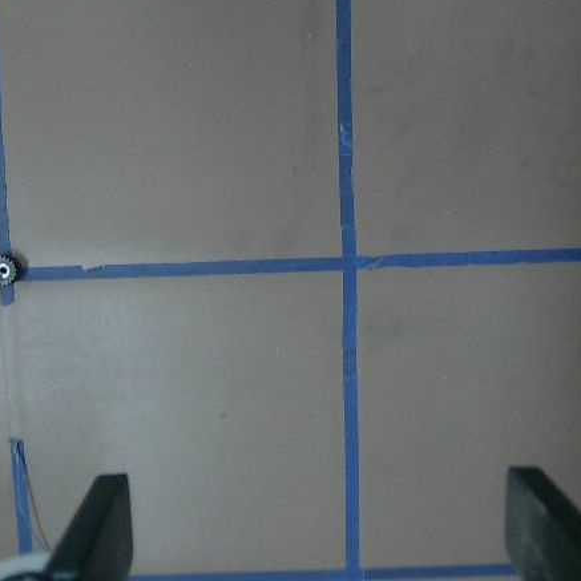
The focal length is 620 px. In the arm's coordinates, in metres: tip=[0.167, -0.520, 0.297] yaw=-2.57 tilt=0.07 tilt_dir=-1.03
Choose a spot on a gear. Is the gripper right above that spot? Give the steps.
Gear: at (4, 269)
Going straight down, the gripper lands at: (286, 325)
Error right in the picture ≈ -0.200 m
Error up in the picture ≈ 0.046 m
Picture right, in the arm's axes = (cos(yaw), sin(yaw)) = (cos(-2.57), sin(-2.57)) = (-0.841, -0.541)
Picture up, in the arm's axes = (-sin(yaw), cos(yaw)) = (0.541, -0.841)
Move = error right × picture right + error up × picture up = -0.200 × (-0.841, -0.541) + 0.046 × (0.541, -0.841) = (0.193, 0.070) m
Target = tip + move = (0.167, -0.520) + (0.193, 0.070) = (0.360, -0.450) m
Length of the move = √(0.193² + 0.070²) = 0.205 m
Lined up (within 0.02 m)? 0.205 ≥ 0.02, so no
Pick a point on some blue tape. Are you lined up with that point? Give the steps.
Blue tape: at (16, 447)
Going straight down, the gripper lands at: (286, 325)
Error right in the picture ≈ -0.202 m
Error up in the picture ≈ -0.087 m
Picture right, in the arm's axes = (cos(yaw), sin(yaw)) = (cos(-2.57), sin(-2.57)) = (-0.841, -0.541)
Picture up, in the arm's axes = (-sin(yaw), cos(yaw)) = (0.541, -0.841)
Move = error right × picture right + error up × picture up = -0.202 × (-0.841, -0.541) + (-0.087) × (0.541, -0.841) = (0.123, 0.182) m
Target = tip + move = (0.167, -0.520) + (0.123, 0.182) = (0.290, -0.338) m
Length of the move = √(0.123² + 0.182²) = 0.220 m
Lined up (within 0.02 m)? 0.220 ≥ 0.02, so no
